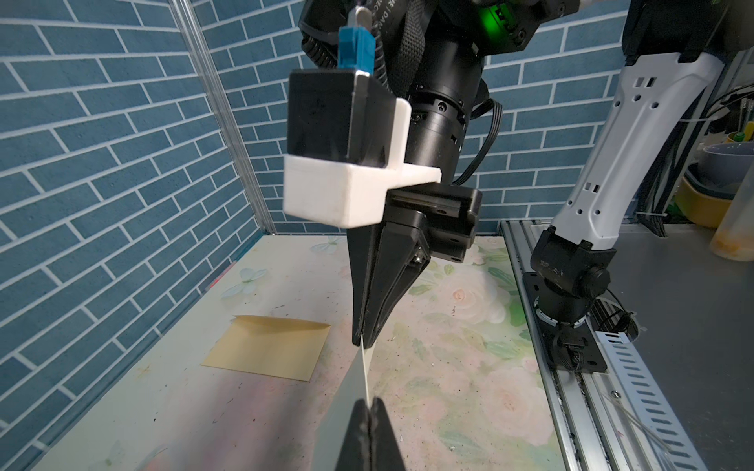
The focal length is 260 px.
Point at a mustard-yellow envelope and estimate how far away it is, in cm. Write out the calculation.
Pixel: (265, 346)
Endpoints: (261, 374), (270, 316)
Apparent size = √((270 − 261)² + (374 − 316)²) = 59 px
Actual size ≈ 11.4 cm
Distance = focal length × actual size / apparent size = 260 × 11.4 / 59 = 50.2 cm
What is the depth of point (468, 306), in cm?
50.2
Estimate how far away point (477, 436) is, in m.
0.335
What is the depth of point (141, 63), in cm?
53.8
